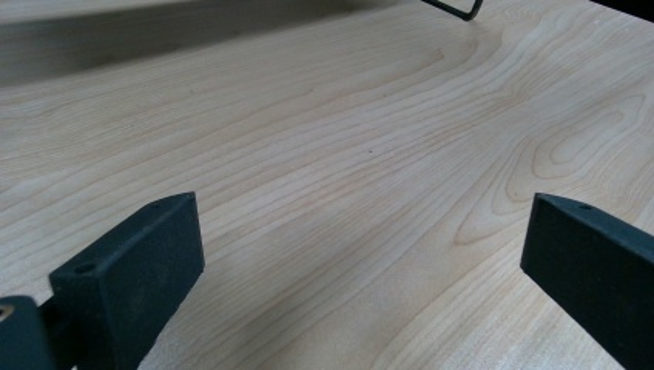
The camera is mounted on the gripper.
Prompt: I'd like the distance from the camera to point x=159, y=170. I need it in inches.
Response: 6.0 inches.

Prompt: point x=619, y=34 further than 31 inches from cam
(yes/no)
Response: No.

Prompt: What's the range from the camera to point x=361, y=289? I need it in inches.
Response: 5.0 inches.

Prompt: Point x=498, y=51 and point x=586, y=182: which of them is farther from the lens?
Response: My answer is point x=498, y=51.

